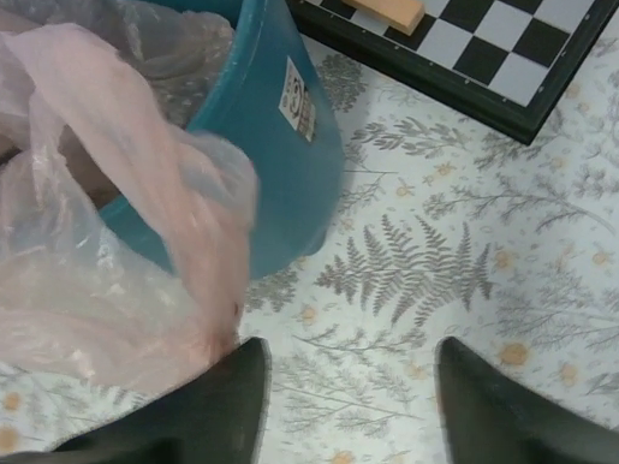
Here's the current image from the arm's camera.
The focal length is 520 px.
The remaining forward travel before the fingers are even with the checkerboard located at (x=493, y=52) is 14 in.
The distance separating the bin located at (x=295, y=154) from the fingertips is 8 in.
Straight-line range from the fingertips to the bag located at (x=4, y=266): 4 in.
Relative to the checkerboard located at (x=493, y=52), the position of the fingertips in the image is lower.
